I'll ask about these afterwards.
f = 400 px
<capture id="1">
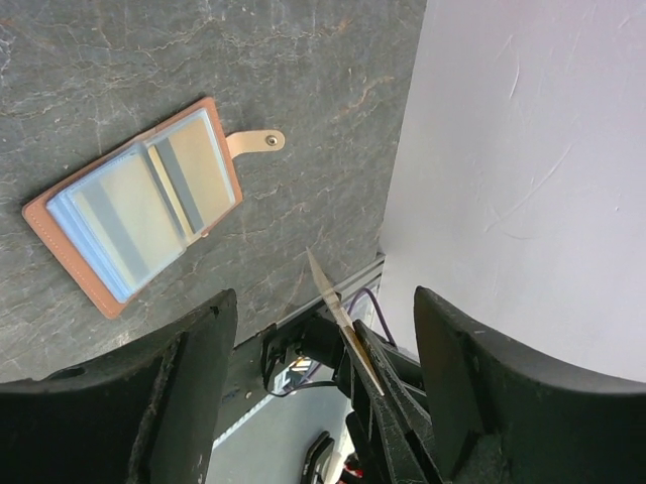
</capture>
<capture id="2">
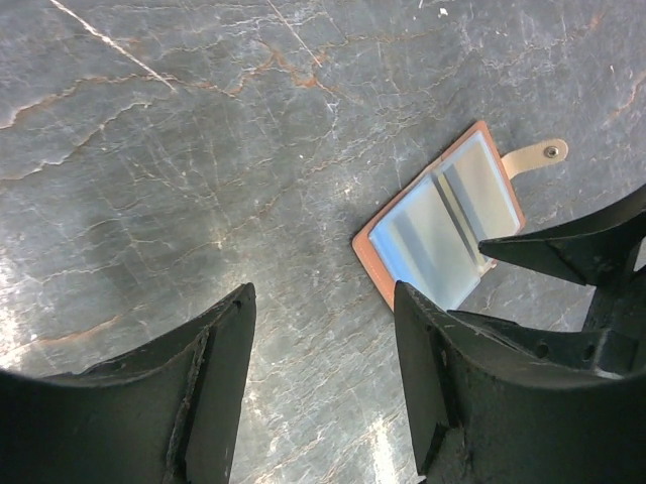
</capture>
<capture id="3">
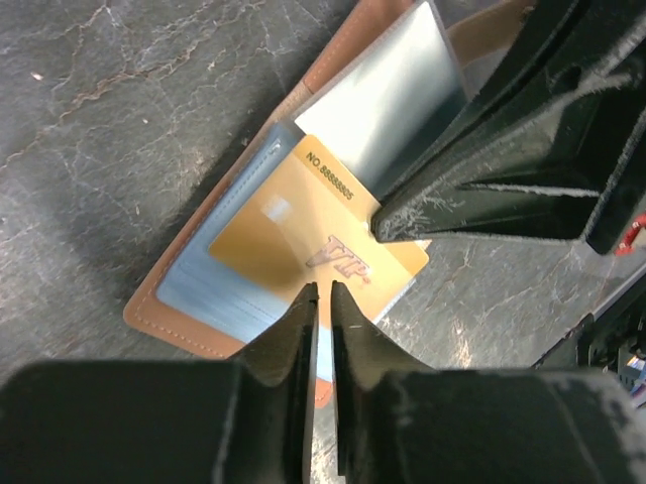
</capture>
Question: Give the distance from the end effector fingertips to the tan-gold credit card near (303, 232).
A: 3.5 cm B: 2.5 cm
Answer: B

